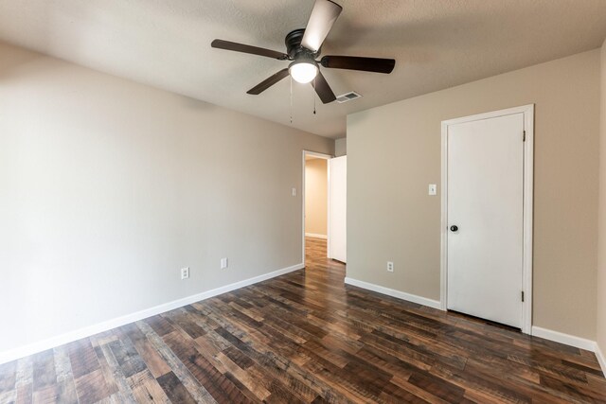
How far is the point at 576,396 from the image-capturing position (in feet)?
5.29

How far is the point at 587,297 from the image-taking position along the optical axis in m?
2.09

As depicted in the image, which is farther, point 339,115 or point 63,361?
point 339,115

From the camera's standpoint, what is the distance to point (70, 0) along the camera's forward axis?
1.54m

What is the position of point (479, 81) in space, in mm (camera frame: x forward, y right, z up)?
(2566, 1791, 1220)

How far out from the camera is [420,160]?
9.79ft

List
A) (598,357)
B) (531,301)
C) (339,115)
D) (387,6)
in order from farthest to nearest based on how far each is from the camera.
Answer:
(339,115) → (531,301) → (598,357) → (387,6)

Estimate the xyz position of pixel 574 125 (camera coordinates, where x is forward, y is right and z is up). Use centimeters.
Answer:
(213, 228, 64)

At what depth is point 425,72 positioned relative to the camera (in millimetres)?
2402

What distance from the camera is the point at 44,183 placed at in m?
2.12

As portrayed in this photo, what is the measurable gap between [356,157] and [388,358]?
7.99 ft

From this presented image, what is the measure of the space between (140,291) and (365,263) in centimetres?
271

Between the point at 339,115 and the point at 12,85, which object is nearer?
the point at 12,85

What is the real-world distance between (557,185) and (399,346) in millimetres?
1957

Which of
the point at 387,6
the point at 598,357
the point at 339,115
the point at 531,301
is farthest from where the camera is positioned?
the point at 339,115

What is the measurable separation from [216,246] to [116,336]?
1306mm

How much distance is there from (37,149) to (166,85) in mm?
1240

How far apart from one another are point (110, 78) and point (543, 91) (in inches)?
158

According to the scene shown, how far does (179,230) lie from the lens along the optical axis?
116 inches

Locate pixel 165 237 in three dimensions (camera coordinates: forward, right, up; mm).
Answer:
(2842, -1547, -393)

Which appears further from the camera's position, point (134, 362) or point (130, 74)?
point (130, 74)

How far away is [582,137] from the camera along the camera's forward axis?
6.88ft

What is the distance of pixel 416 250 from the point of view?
9.93ft
